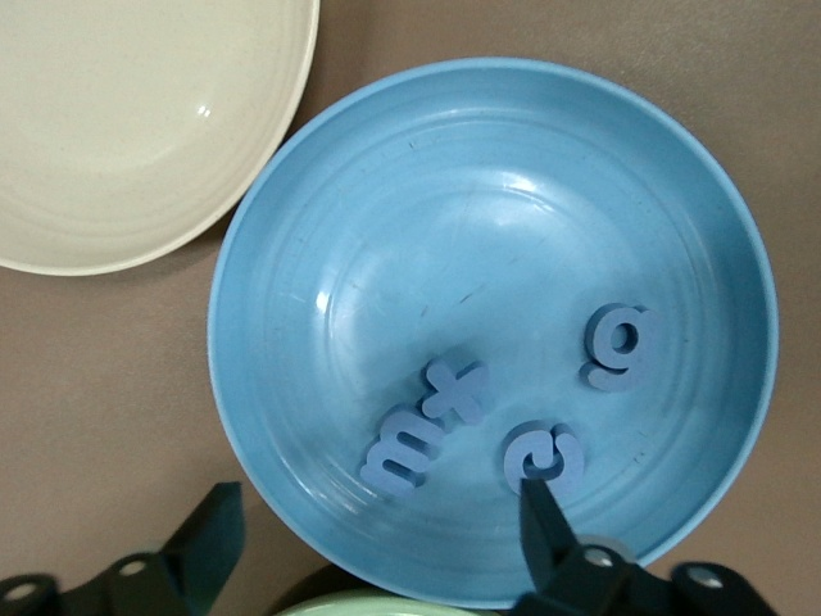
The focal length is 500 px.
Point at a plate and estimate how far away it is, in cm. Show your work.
Position in the image: (488, 218)
Edge pixels: (220, 413), (763, 244)
Size in the image = sqrt((763 - 220)^2 + (413 - 244)^2) = 569 px
True size: about 19.9 cm
Distance = focal length * true size / size in the image = 500 * 19.9 / 569 = 17.5 cm
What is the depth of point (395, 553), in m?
0.200
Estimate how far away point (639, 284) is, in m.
0.187
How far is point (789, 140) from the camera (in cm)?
17.9
